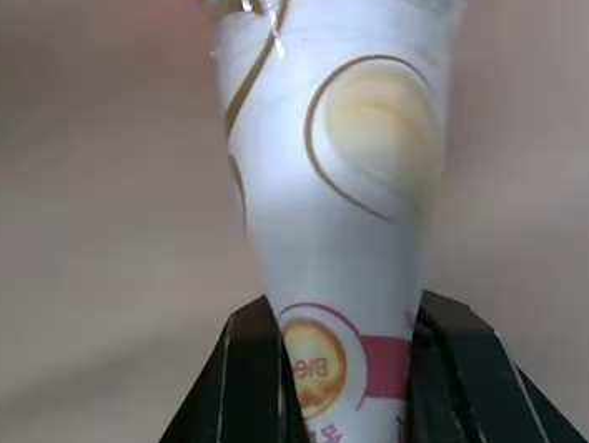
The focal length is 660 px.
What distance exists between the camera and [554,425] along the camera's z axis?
0.062m

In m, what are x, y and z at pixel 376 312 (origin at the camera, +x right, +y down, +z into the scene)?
(0.008, 0.009, 0.067)

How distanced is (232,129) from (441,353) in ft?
0.119

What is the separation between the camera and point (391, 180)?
0.232ft

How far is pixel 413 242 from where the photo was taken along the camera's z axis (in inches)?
2.82

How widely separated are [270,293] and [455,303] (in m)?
0.023

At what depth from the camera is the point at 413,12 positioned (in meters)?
0.081

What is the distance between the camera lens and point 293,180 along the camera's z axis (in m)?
0.071

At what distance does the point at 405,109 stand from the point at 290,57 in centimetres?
1.5

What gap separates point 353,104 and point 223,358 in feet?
0.102

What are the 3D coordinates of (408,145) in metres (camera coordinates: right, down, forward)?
(0.013, -0.008, 0.073)

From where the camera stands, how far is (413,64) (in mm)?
78

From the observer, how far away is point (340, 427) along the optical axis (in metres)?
0.064

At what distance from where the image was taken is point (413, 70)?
0.254 ft

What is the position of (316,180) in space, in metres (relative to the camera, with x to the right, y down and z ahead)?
(0.002, -0.004, 0.070)

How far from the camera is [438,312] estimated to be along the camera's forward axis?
77 mm

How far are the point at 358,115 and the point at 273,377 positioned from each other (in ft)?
0.097
